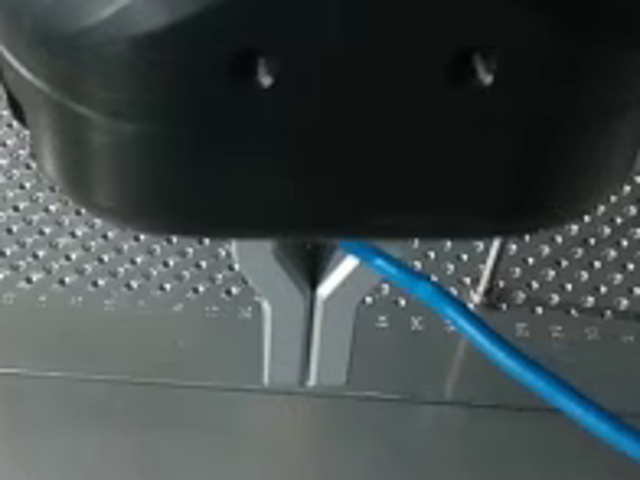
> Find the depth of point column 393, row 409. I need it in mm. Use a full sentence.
The distance from the camera to point column 393, row 409 comes out to 534 millimetres.
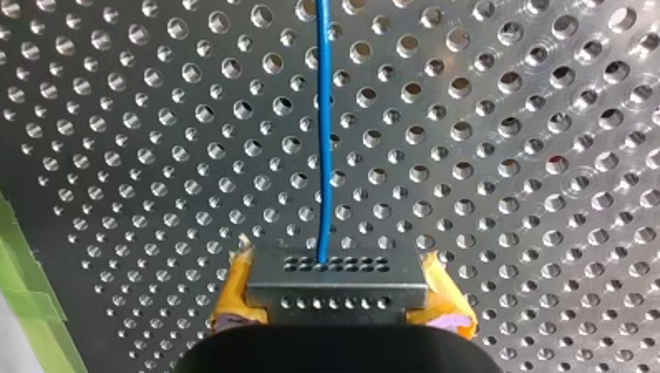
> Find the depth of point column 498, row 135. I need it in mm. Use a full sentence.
The distance from the camera to point column 498, row 135 comes out to 222 millimetres.
